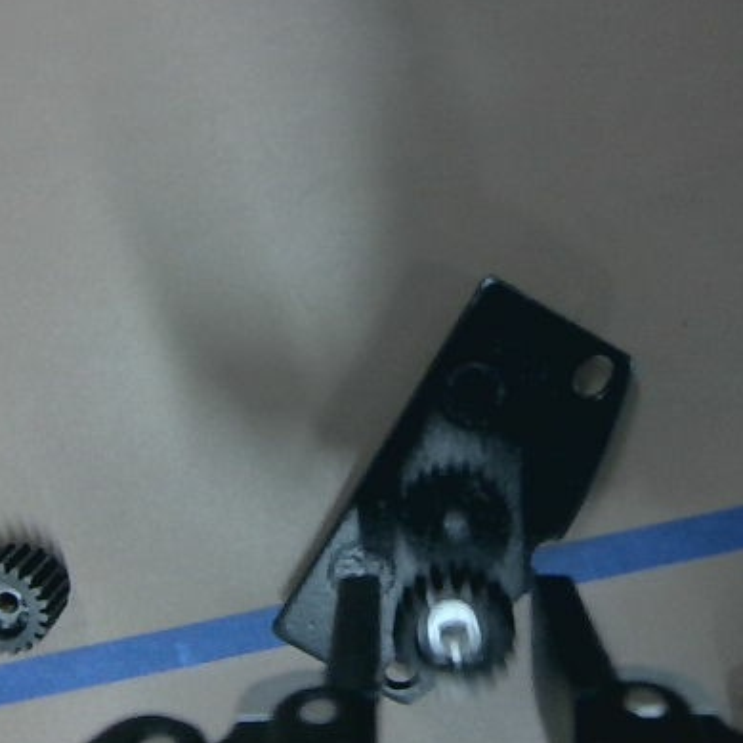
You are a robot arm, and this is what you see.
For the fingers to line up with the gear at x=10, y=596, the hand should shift 9.3 cm to the left.
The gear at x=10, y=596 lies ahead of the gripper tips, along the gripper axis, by 2.8 cm.
